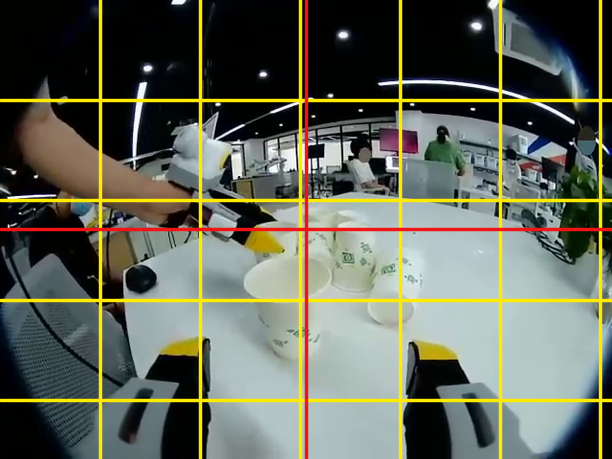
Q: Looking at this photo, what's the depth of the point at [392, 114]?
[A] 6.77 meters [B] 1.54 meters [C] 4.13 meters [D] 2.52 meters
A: [C]
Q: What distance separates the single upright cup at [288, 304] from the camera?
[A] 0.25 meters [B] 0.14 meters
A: [B]
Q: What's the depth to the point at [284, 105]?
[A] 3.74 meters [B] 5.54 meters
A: [A]
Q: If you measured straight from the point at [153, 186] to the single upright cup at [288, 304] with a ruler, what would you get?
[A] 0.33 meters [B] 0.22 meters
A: [B]
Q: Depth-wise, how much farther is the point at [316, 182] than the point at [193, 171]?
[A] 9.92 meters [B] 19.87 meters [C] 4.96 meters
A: [C]
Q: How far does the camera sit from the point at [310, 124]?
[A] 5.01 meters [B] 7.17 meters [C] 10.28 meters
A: [A]
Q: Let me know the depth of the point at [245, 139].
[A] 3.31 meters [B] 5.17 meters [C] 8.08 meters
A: [B]
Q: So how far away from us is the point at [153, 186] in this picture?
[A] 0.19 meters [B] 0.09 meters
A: [A]
